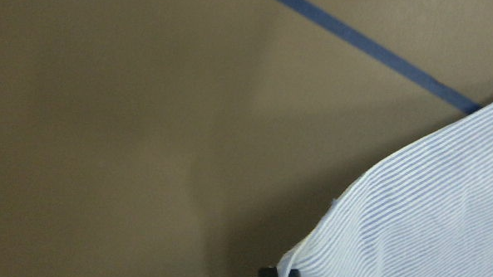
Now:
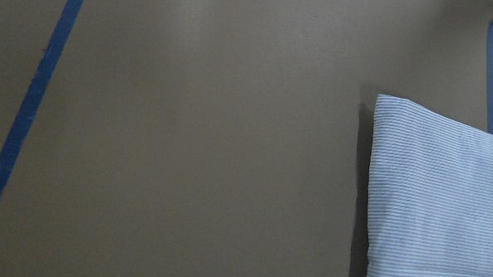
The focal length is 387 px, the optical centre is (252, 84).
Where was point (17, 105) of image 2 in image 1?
out of view
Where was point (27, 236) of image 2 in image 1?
out of view
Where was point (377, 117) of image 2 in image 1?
out of view
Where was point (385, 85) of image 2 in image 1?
out of view
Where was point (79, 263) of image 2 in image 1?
out of view
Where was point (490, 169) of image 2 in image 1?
out of view
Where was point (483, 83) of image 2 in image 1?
out of view
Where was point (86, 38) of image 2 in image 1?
out of view
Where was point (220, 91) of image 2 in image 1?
out of view
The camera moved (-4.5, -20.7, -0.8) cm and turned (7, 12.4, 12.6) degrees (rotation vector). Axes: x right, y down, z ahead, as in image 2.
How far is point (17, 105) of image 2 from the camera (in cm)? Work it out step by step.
In image 1: out of view, so can't triangulate
Estimated depth ≈ 24.6 cm
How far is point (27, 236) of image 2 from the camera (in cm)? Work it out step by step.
In image 1: out of view, so can't triangulate
Estimated depth ≈ 22.9 cm
